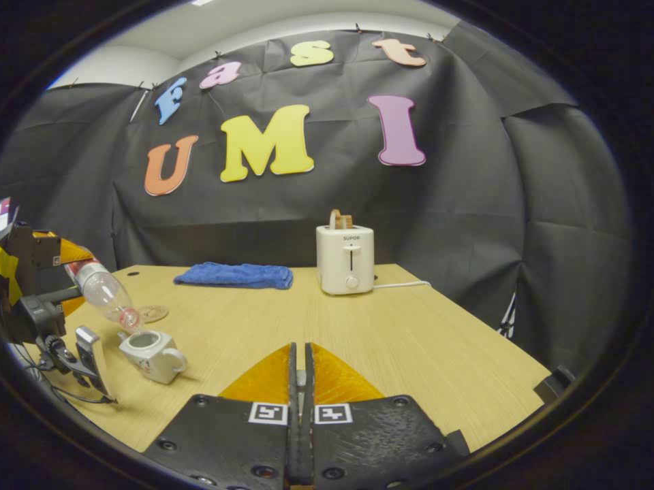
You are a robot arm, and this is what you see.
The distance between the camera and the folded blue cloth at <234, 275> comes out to 0.579m.
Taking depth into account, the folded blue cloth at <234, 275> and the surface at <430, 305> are 0.520m apart.
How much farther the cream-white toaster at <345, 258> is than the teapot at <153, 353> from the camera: 0.334m.
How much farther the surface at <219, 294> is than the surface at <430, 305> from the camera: 0.078m.
